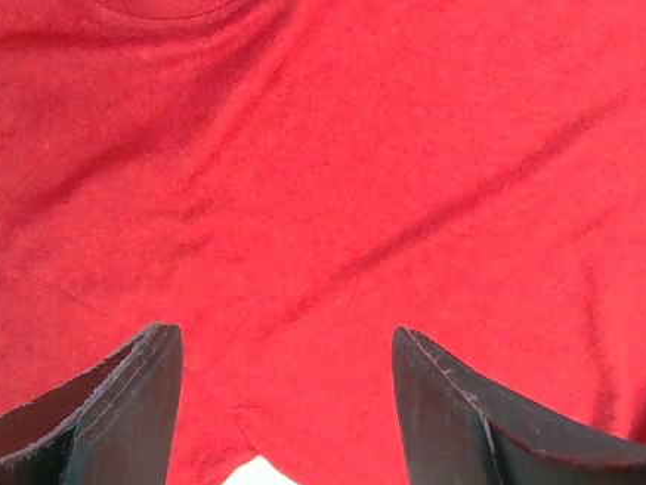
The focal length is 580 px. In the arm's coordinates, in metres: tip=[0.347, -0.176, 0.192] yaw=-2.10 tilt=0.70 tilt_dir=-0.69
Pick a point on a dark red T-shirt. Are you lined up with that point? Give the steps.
Dark red T-shirt: pixel (291, 133)
Going straight down, the gripper lands at: (246, 238)
Offset right in the picture ≈ 0.025 m
Offset up in the picture ≈ 0.056 m
Picture right, in the arm's axes = (cos(yaw), sin(yaw)) = (cos(-2.10), sin(-2.10)) = (-0.505, -0.863)
Picture up, in the arm's axes = (-sin(yaw), cos(yaw)) = (0.863, -0.505)
Move = offset right × picture right + offset up × picture up = 0.025 × (-0.505, -0.863) + 0.056 × (0.863, -0.505) = (0.036, -0.050) m
Target = tip + move = (0.347, -0.176) + (0.036, -0.050) = (0.383, -0.226) m
Distance to move = √(0.036² + (-0.050)²) = 0.062 m
Lined up (within 0.02 m)? 0.062 ≥ 0.02, so no
